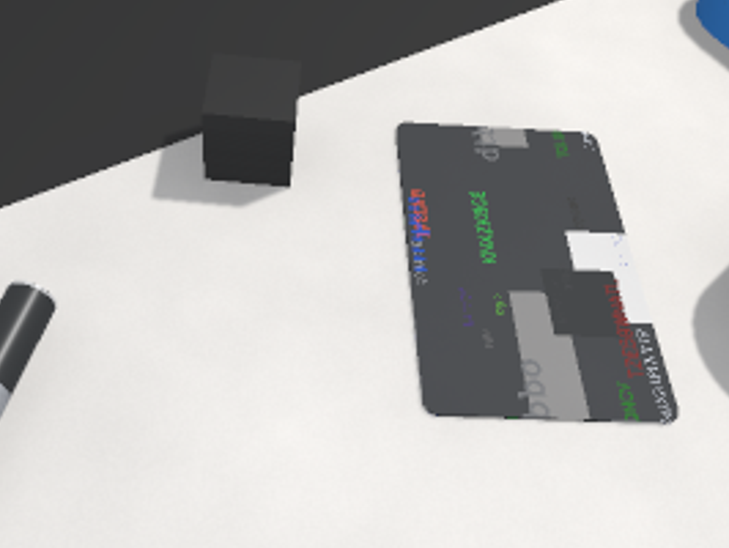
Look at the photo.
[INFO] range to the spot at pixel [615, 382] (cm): 17.6
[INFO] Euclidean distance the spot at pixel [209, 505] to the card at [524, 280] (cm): 8.8
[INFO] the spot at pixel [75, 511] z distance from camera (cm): 14.3
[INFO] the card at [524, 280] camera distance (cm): 18.9
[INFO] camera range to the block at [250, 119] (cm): 18.1
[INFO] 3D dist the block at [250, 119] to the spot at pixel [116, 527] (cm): 9.1
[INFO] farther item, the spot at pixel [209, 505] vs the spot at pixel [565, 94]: spot at pixel [565, 94]
